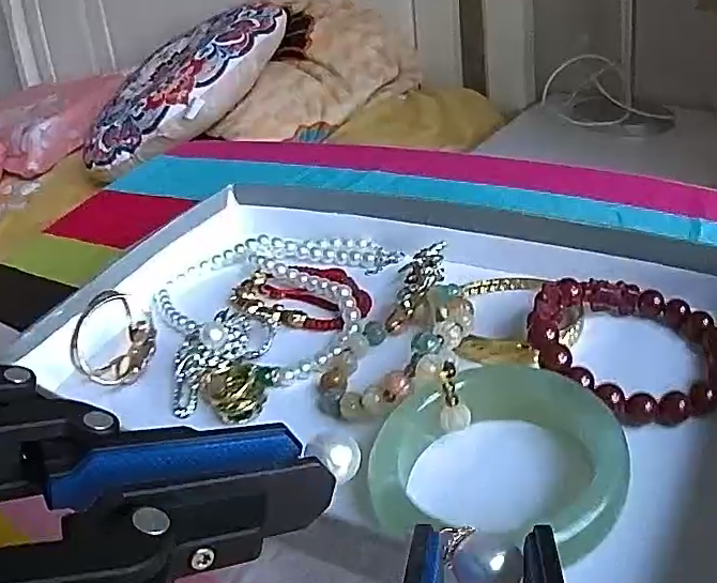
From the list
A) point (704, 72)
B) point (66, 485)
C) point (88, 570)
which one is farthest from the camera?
point (704, 72)

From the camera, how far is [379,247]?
1.091 ft

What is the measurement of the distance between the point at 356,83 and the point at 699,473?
3.018 ft

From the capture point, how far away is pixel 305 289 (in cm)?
30.8

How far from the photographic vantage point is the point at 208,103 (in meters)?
0.871

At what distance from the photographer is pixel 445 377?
210 millimetres

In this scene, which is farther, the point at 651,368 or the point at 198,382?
the point at 198,382

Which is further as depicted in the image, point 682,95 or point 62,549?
point 682,95

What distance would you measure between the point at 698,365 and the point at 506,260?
0.102 meters

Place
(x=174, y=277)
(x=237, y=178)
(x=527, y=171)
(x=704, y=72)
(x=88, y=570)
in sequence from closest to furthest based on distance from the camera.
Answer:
(x=88, y=570) < (x=174, y=277) < (x=527, y=171) < (x=237, y=178) < (x=704, y=72)

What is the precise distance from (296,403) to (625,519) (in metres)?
0.128

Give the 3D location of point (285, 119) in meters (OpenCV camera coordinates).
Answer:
(-0.111, -0.250, 0.937)

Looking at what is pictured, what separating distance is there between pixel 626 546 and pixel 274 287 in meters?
0.206

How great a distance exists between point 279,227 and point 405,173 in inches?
4.11

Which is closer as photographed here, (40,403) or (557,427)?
(40,403)

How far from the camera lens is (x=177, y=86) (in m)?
0.868

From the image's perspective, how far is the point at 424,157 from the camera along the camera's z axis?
44.4 centimetres

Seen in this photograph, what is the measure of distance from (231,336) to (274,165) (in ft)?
0.778

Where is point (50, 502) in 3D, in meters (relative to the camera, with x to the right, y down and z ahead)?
(-0.065, 0.040, 0.120)

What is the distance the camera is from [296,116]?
0.947m

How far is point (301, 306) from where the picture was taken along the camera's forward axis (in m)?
0.305

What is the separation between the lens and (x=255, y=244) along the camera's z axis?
1.126ft

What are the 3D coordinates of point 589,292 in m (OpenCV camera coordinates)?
(0.092, -0.001, 0.253)
